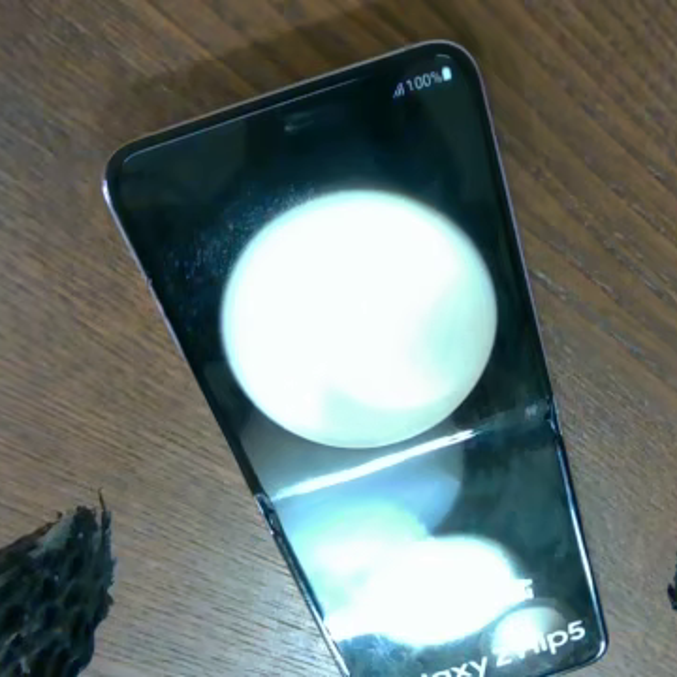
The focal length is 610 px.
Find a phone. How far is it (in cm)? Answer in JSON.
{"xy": [314, 213], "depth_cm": 11.8}
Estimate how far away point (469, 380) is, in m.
0.14
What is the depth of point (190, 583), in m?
0.16
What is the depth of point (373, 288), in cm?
12.6
